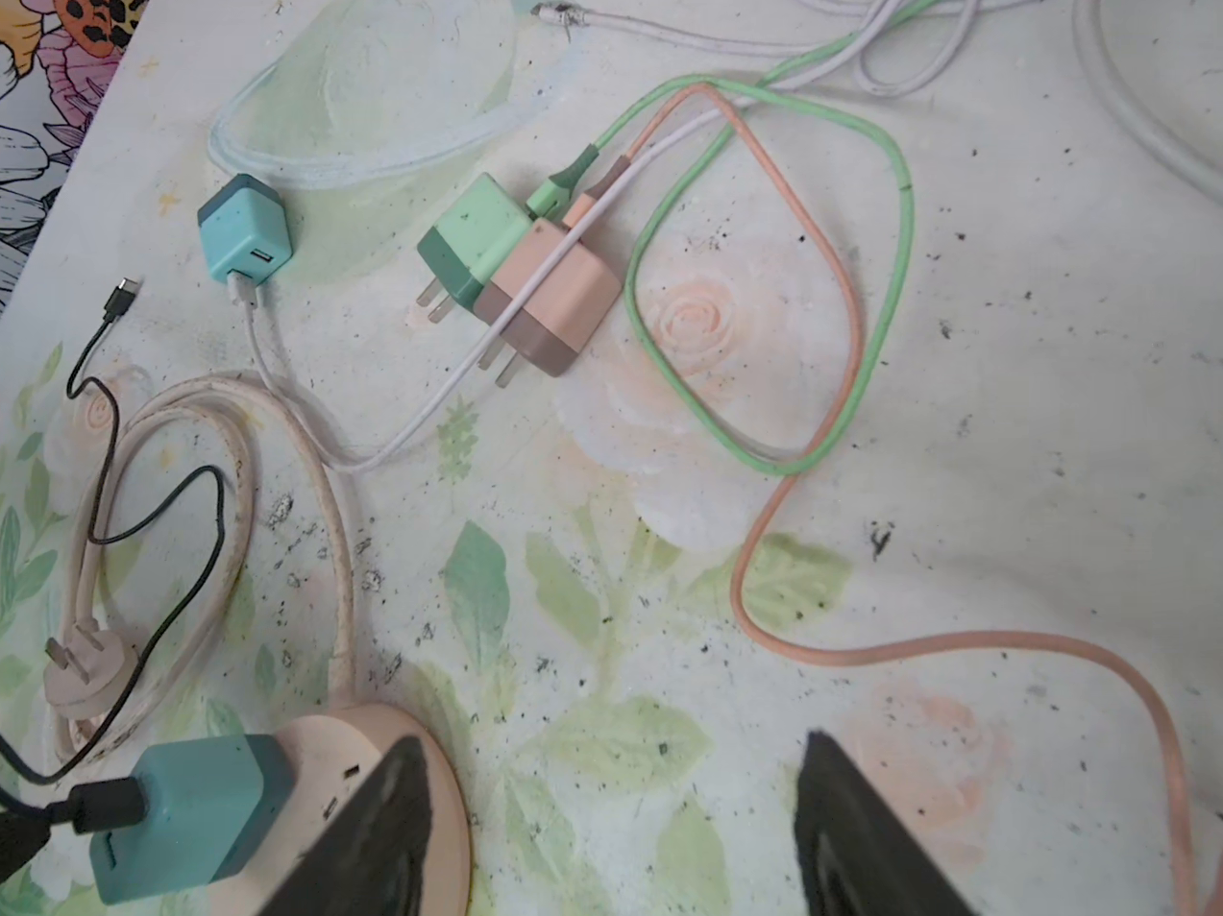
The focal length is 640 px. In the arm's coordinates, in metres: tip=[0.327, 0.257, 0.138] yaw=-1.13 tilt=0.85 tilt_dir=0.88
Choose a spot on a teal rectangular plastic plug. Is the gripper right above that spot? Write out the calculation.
Teal rectangular plastic plug: pixel (216, 783)
Spot straight below the gripper: (779, 681)
Offset right in the image ≈ -0.181 m
Offset up in the image ≈ -0.033 m
Image right, in the arm's axes = (cos(yaw), sin(yaw)) = (cos(-1.13), sin(-1.13)) = (0.427, -0.904)
Image up, in the arm's axes = (-sin(yaw), cos(yaw)) = (0.904, 0.427)
Move = offset right × image right + offset up × image up = -0.181 × (0.427, -0.904) + (-0.033) × (0.904, 0.427) = (-0.107, 0.150) m
Target = tip + move = (0.327, 0.257) + (-0.107, 0.150) = (0.220, 0.407) m
Length of the move = √((-0.107)² + 0.150²) = 0.184 m
Lined up (within 0.02 m)? 0.184 ≥ 0.02, so no
